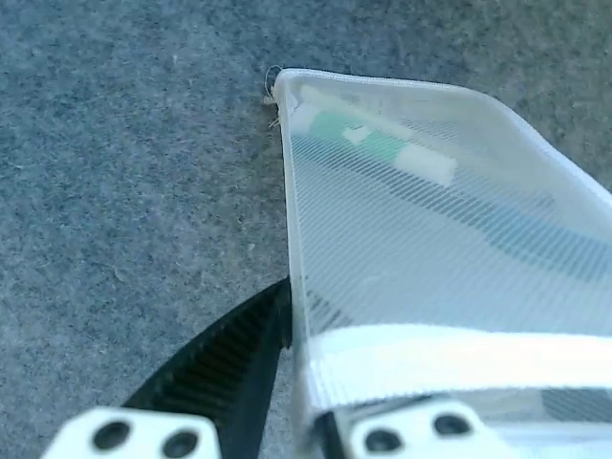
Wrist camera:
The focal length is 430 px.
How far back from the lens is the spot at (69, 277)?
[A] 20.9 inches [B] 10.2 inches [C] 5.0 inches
[B]

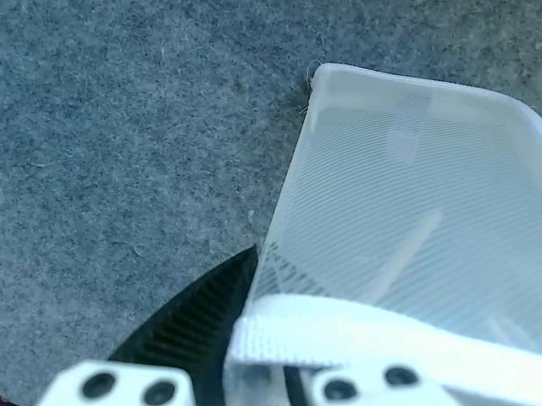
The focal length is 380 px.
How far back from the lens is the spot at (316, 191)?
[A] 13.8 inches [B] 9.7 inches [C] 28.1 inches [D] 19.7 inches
[B]

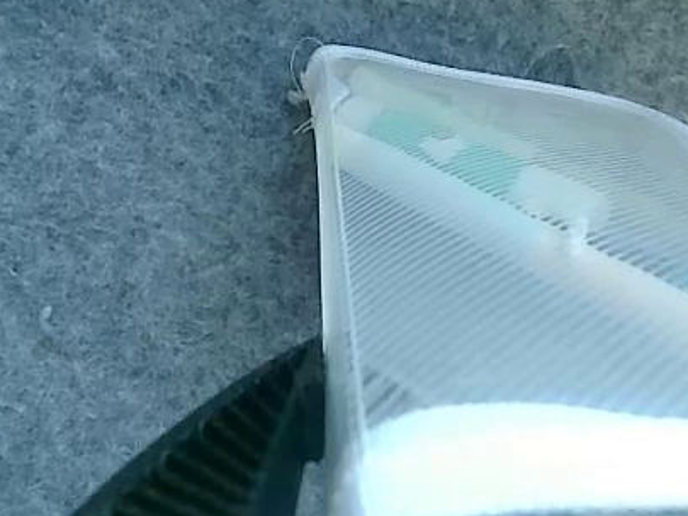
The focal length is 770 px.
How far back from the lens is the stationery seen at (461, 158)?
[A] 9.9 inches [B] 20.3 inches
[A]

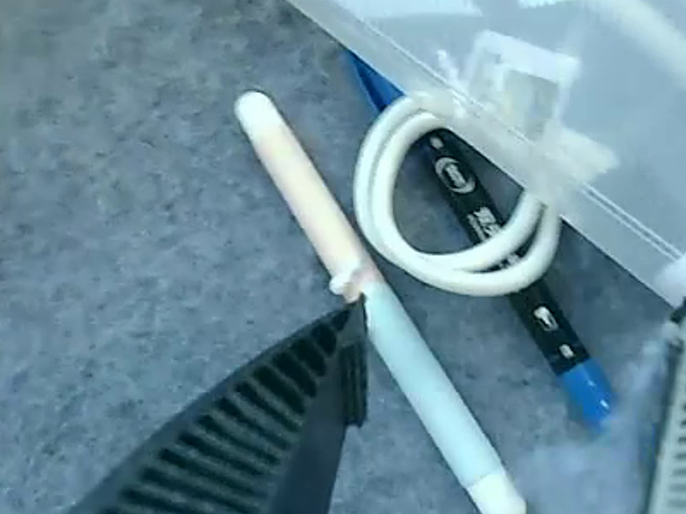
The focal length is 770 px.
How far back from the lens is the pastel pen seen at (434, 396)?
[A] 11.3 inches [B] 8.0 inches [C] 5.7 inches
[B]

